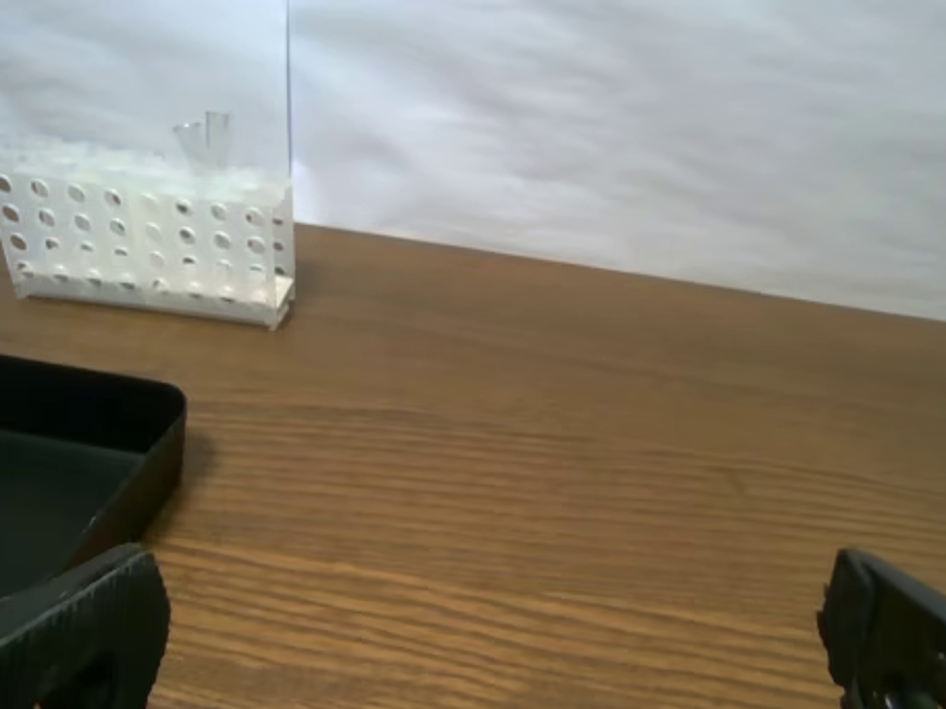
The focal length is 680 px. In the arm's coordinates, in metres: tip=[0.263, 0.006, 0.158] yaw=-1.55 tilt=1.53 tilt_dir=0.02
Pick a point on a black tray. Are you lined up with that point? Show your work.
Black tray: at (40, 485)
Where the gripper would land, going straight down: below the picture
Offset right in the picture: about -0.200 m
Offset up in the picture: about 0.175 m
Picture right, in the arm's axes = (cos(yaw), sin(yaw)) = (cos(-1.55), sin(-1.55)) = (0.021, -1.000)
Picture up, in the arm's axes = (-sin(yaw), cos(yaw)) = (1.000, 0.021)
Move = offset right * picture right + offset up * picture up = -0.200 * (0.021, -1.000) + 0.175 * (1.000, 0.021) = (0.171, 0.204) m
New position = tip + move = (0.263, 0.006) + (0.171, 0.204) = (0.434, 0.210) m
Length of the move = sqrt(0.171^2 + 0.204^2) = 0.266 m
Lined up (within 0.02 m)? 0.266 >= 0.02, so no
